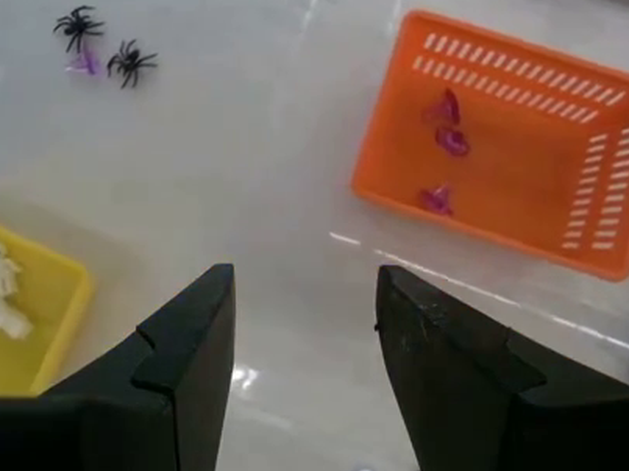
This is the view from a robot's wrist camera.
In the wrist camera view, aligning the jaws with the black spider at (128, 60) takes a move of 4.2 in to the left and 1.1 in up.
Projected onto the approach axis, the distance from the fingertips to the small white trinket at (0, 270) comes to 7.1 in.
Seen from the wrist camera, the small white trinket at (0, 270) is offset from the fingertips by 6.9 in to the left.
Compared with the jaws, the orange basket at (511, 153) is off to the right.
The approach-axis offset between the TCP and the black spider at (128, 60) is 10.1 in.
In the gripper's forward direction, the gap from the tips to the orange basket measures 8.7 in.
